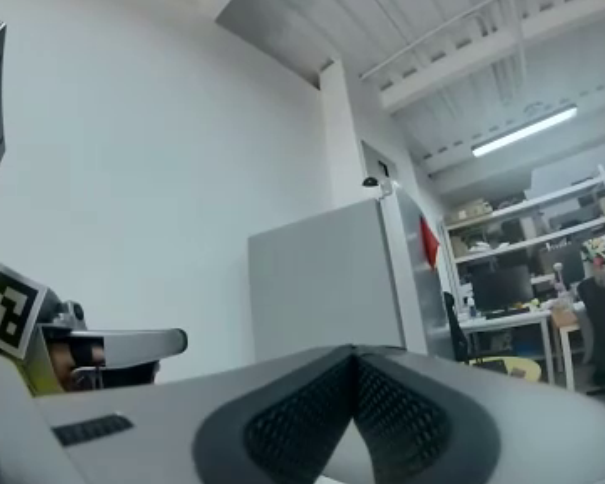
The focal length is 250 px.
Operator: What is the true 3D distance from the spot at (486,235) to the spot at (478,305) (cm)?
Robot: Looks like 122 cm.
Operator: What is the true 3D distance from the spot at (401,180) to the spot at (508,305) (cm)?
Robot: Looks like 173 cm.
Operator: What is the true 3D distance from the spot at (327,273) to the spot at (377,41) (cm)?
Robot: Looks like 181 cm.
